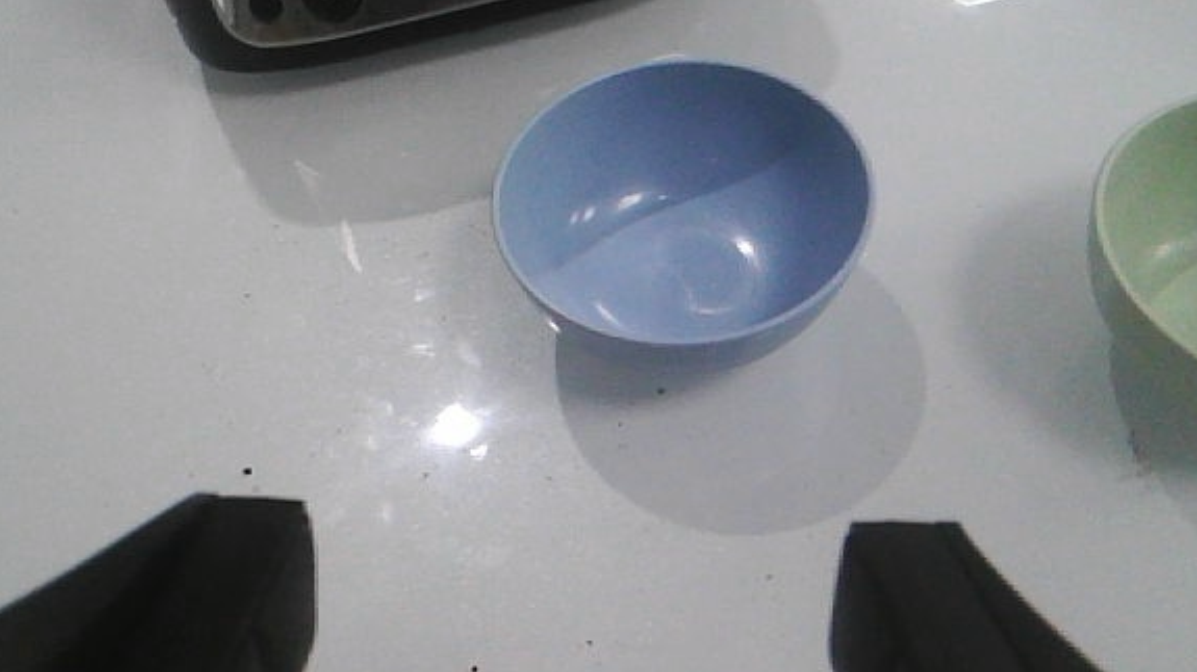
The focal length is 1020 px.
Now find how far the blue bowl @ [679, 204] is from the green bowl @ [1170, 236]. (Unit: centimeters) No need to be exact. 18 cm
